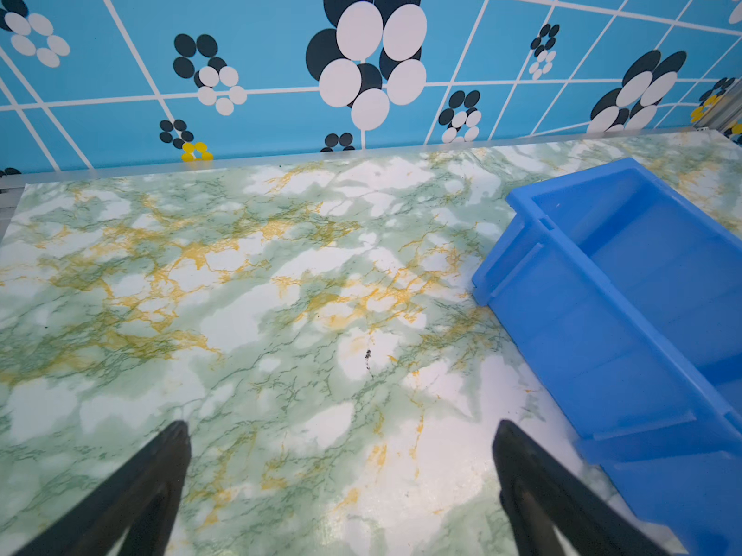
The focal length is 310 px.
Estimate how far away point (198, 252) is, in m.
0.314
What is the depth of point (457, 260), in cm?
34.4
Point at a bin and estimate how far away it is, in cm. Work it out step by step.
Location: (559, 312)
Endpoints: (619, 161), (619, 489)
Apparent size = 489 - 161 = 328 px
Actual size ≈ 25.5 cm
Depth = focal length · actual size / apparent size = 310 · 25.5 / 328 = 24.1 cm
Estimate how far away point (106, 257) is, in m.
0.299
